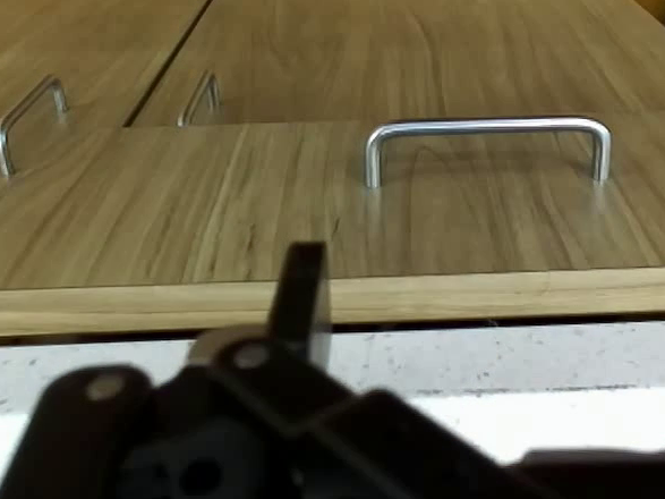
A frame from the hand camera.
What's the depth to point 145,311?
32 cm
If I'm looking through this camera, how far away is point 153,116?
59 cm
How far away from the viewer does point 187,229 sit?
34 cm
